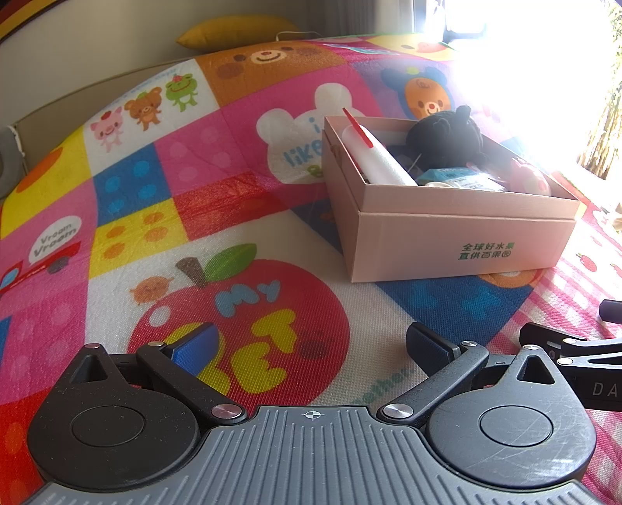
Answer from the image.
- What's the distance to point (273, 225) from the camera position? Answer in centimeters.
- Maybe 24.5 centimeters.
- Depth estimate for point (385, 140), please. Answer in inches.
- Estimated at 12.2 inches.
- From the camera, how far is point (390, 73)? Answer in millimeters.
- Point (390, 73) sits about 354 millimeters away.
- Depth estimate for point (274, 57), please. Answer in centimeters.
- Close to 34.2 centimeters.
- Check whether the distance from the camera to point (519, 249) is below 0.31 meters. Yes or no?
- yes
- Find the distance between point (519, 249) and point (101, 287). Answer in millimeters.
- Approximately 318 millimeters.
